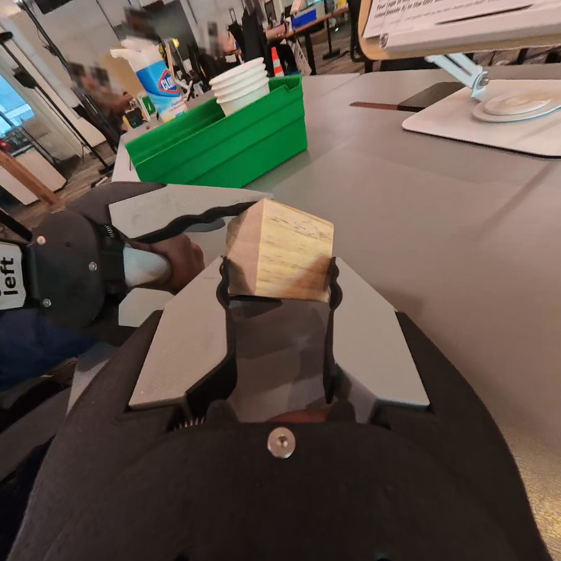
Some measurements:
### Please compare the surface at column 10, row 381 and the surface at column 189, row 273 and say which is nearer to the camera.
the surface at column 189, row 273

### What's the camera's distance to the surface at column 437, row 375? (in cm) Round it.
approx. 7 cm

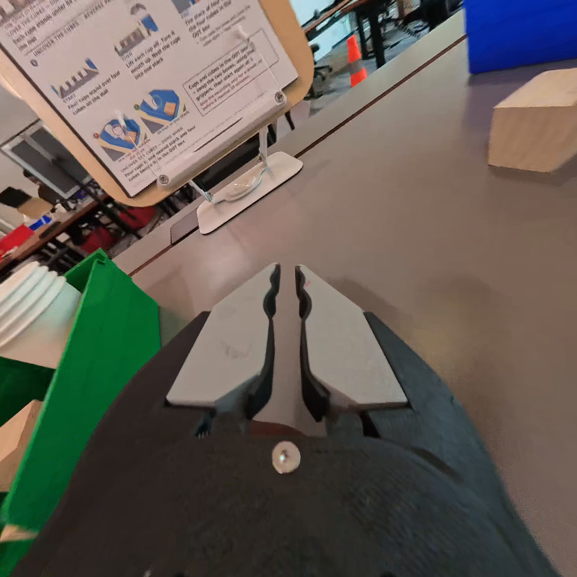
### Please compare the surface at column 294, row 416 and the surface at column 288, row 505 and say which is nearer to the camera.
the surface at column 288, row 505

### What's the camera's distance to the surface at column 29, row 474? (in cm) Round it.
approx. 11 cm

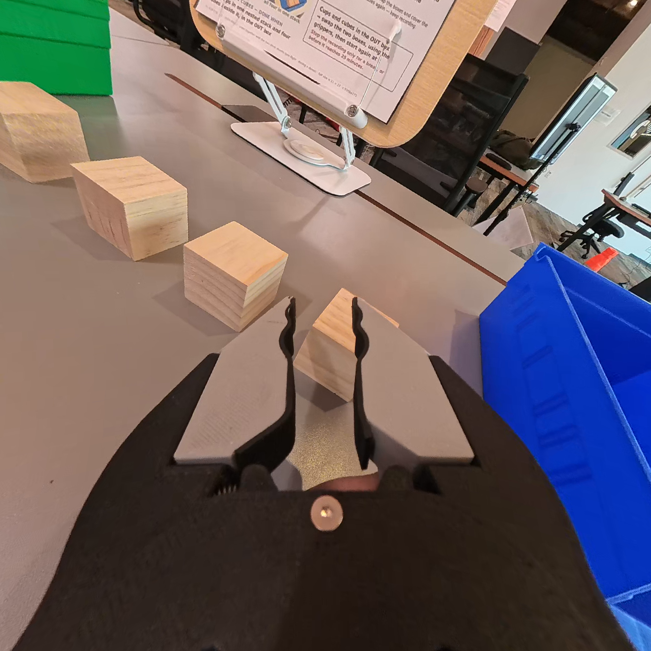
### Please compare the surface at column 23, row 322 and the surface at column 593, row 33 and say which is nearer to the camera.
the surface at column 23, row 322

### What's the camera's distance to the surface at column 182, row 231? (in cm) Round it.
approx. 24 cm

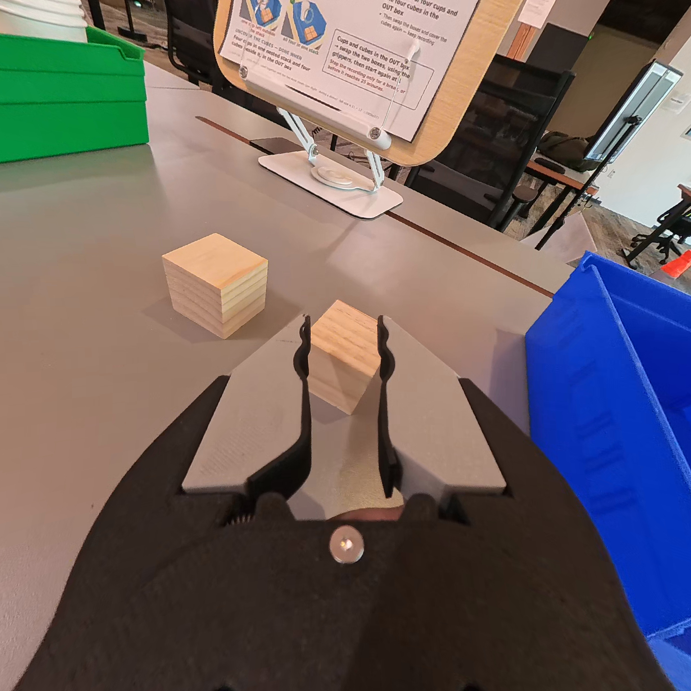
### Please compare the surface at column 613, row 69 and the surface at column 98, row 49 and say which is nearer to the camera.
the surface at column 98, row 49

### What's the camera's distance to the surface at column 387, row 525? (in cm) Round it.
approx. 5 cm

